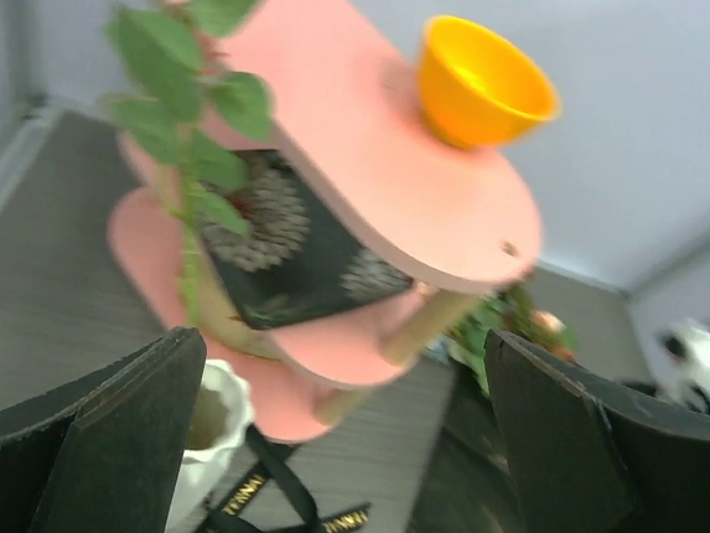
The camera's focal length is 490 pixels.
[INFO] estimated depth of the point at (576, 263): 39.8 inches.
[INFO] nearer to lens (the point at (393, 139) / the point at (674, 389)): The point at (393, 139).
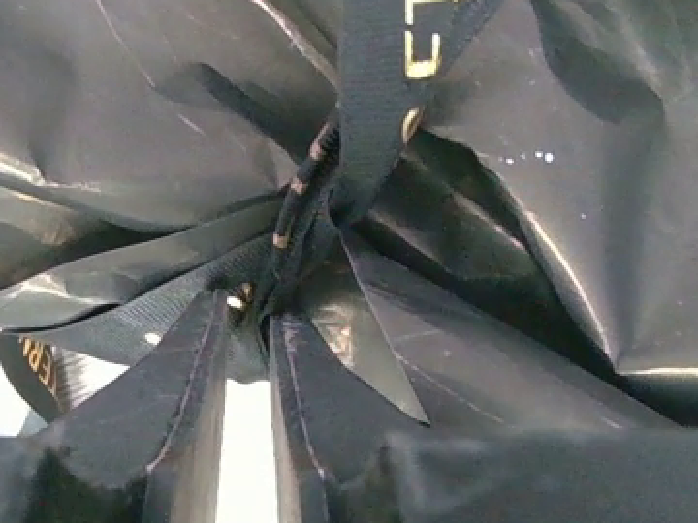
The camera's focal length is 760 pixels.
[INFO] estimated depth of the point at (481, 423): 4.9 inches.
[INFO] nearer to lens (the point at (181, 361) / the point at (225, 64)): The point at (181, 361).
